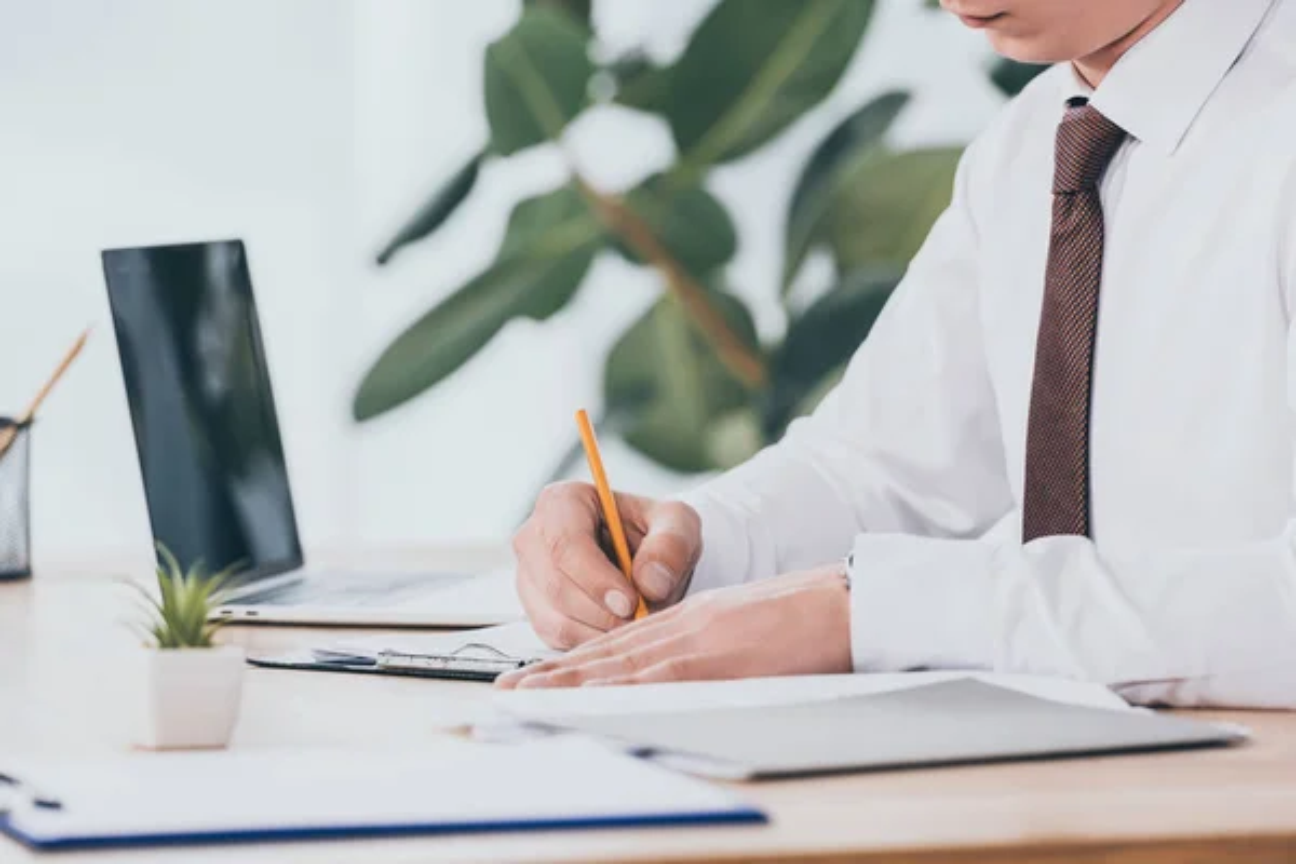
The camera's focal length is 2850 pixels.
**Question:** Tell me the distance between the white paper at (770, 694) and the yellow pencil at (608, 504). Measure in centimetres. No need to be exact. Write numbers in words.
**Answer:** thirty-one centimetres

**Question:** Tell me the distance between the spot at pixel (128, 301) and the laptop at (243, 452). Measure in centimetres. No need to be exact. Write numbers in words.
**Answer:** fifteen centimetres

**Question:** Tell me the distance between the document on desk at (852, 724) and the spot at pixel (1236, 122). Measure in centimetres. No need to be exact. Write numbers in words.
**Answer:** fifty-eight centimetres

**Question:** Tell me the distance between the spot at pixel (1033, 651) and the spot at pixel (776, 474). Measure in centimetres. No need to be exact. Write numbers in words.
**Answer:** forty-six centimetres

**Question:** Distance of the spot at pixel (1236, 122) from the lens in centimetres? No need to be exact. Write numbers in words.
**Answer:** one hundred seventy-four centimetres

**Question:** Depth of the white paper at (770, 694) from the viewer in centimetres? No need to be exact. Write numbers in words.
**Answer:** one hundred thirty-nine centimetres

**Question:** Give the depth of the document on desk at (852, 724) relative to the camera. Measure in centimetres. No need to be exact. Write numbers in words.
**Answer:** one hundred thirty-three centimetres

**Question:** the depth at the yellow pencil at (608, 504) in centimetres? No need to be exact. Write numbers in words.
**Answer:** one hundred sixty-eight centimetres

